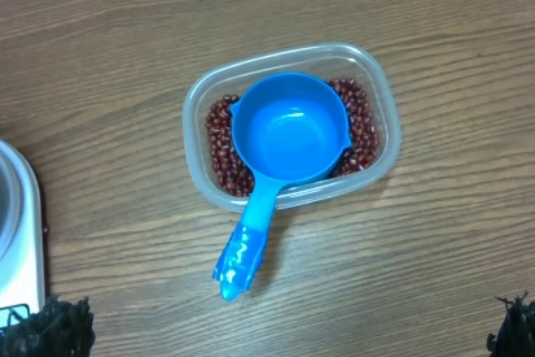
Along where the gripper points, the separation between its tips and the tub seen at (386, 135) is 22.9 cm.
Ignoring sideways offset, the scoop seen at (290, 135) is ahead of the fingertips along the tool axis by 26.9 cm.
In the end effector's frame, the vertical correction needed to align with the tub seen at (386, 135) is 3.6 cm down.
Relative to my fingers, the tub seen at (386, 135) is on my right.
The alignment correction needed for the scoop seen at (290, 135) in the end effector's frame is 0.8 cm left and 5.0 cm down.
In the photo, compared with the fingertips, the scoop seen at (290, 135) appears higher.
